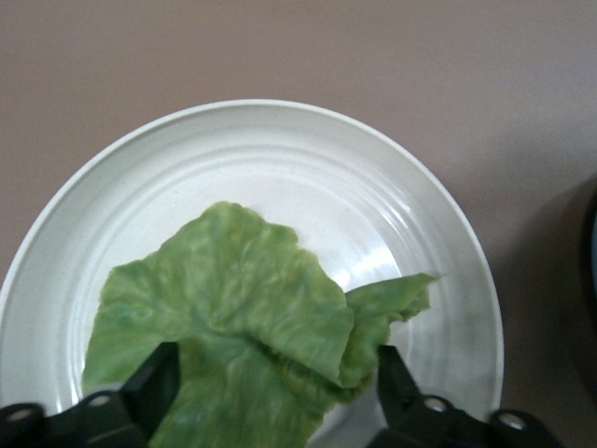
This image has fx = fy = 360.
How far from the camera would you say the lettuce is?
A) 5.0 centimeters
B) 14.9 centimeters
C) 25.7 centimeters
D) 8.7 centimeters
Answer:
B
